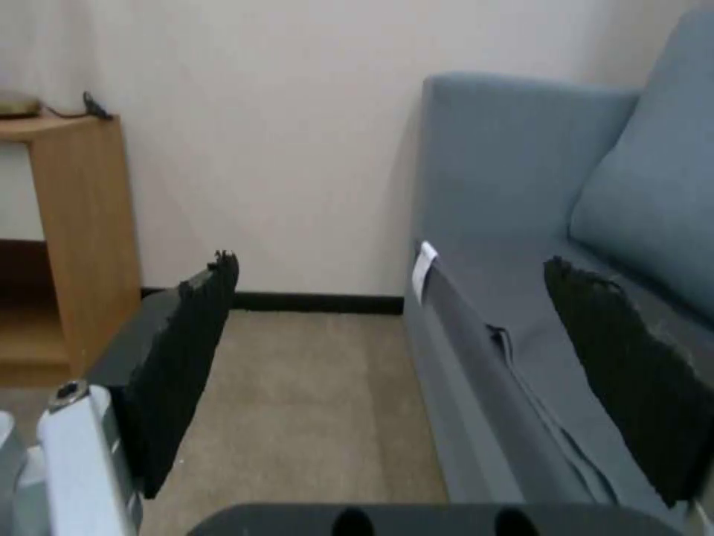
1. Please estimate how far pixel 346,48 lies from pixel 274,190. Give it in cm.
About 36.3 cm
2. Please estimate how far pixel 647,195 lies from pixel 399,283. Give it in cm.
About 65.8 cm
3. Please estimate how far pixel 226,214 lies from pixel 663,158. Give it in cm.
About 106.8 cm
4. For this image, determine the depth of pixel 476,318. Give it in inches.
About 21.6 in
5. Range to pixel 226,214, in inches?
About 42.5 in
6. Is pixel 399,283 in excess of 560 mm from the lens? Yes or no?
Yes
